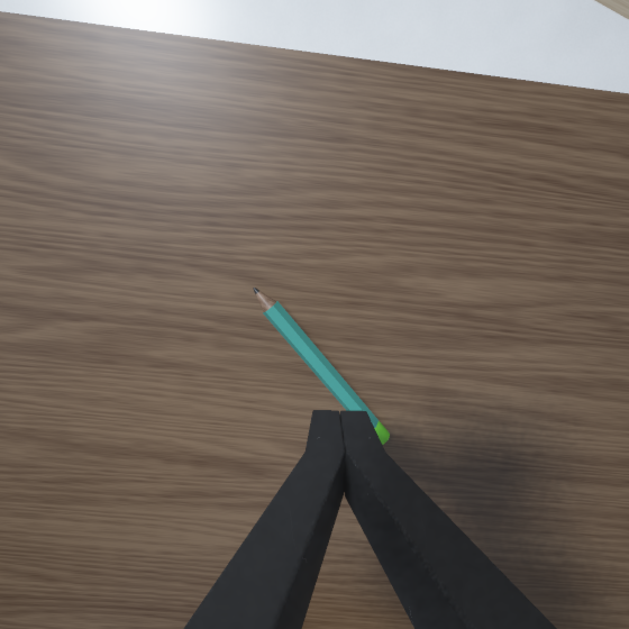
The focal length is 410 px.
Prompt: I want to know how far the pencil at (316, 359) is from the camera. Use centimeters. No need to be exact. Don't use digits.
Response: twenty centimetres

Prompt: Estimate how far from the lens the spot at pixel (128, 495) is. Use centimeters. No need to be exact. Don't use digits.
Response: twenty-two centimetres

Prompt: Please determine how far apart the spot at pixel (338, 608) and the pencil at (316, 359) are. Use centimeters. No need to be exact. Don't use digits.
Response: sixteen centimetres

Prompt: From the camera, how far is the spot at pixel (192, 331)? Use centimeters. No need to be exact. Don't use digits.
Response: twenty centimetres

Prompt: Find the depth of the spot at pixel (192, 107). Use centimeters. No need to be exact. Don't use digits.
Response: eighteen centimetres

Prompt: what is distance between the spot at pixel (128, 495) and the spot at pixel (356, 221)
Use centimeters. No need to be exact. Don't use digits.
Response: nineteen centimetres

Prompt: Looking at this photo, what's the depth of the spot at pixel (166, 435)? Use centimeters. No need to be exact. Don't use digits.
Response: twenty-one centimetres

